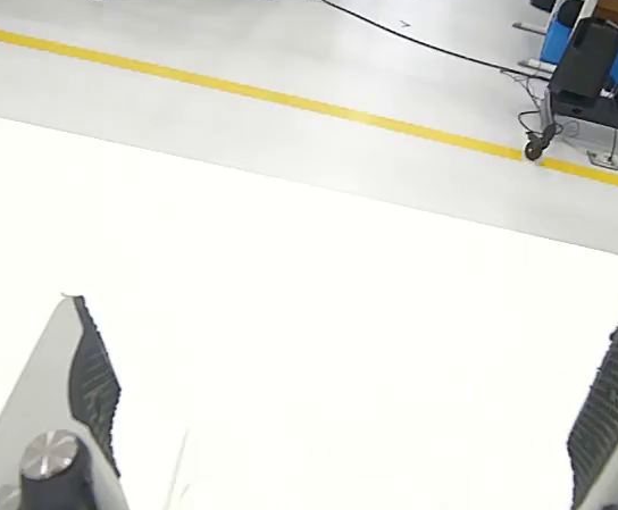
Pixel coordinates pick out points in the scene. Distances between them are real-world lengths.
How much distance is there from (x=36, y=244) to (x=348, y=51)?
8.342ft

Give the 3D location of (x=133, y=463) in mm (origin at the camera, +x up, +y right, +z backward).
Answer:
(-114, -94, -298)

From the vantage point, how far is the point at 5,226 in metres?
0.414

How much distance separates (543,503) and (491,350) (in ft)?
0.374

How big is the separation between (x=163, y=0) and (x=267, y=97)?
1.063 m

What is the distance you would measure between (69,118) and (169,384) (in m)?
1.818

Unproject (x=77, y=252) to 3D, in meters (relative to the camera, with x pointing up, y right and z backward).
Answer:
(0.003, -0.168, -0.407)

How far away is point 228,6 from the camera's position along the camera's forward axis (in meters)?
2.897

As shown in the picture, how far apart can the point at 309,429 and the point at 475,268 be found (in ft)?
0.710

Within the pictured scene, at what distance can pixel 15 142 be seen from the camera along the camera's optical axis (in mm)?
491

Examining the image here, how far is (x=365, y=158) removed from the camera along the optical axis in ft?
6.520

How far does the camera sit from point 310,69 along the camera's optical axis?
2481 millimetres

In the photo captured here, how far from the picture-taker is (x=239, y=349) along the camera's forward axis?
14.36 inches

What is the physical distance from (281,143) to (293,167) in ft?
0.536

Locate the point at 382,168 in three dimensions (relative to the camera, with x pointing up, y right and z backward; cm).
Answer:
(32.0, 28.7, -195.5)

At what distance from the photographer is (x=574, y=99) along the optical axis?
7.309ft

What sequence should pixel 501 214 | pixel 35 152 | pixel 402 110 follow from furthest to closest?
pixel 402 110
pixel 501 214
pixel 35 152

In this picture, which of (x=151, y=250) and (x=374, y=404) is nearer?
(x=374, y=404)

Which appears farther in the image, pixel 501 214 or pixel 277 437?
pixel 501 214

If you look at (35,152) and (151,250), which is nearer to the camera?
(151,250)

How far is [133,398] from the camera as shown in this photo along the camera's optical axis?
12.89 inches

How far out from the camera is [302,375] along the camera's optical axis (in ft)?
1.171

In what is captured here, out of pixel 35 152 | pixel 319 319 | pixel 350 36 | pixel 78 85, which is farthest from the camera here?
pixel 350 36
